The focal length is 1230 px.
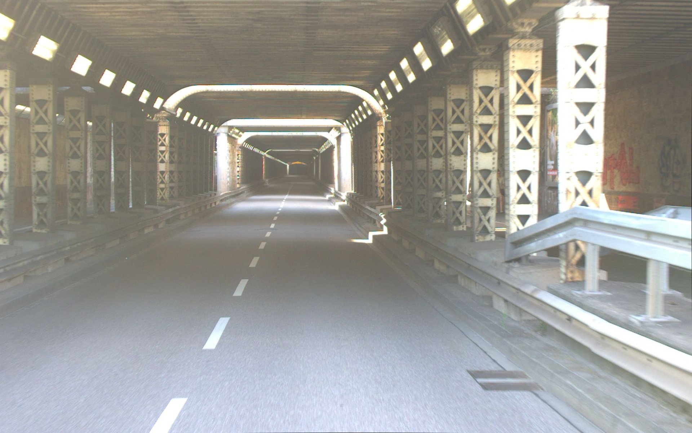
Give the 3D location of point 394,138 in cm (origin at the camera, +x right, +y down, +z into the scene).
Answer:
(179, -260, 4372)

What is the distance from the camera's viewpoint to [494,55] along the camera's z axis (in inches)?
783

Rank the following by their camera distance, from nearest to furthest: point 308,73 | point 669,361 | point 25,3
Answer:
point 669,361 < point 25,3 < point 308,73

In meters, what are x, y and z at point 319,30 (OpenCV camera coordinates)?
(-0.50, -3.62, 24.89)

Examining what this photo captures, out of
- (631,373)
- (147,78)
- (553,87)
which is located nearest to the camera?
(631,373)

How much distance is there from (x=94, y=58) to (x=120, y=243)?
192 inches

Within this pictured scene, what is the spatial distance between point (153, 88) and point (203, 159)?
19.0 m

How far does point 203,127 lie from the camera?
52367mm

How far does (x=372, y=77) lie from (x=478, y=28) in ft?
60.1

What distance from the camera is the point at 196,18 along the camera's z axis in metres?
22.4

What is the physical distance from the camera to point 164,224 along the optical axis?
36.0 meters

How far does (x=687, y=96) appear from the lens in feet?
97.6

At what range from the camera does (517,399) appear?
383 inches

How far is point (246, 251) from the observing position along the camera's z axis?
2914cm

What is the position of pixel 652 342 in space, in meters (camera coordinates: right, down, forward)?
(2.23, 0.94, 8.91)

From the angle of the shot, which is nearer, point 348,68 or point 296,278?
point 296,278

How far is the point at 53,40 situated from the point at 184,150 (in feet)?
85.5

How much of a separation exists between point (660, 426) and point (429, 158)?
22.6 m

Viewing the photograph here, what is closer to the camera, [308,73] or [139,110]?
[139,110]

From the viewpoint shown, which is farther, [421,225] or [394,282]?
[421,225]

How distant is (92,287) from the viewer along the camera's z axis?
20363 millimetres

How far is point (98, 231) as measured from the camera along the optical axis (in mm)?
25081

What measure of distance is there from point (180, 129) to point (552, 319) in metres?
32.5
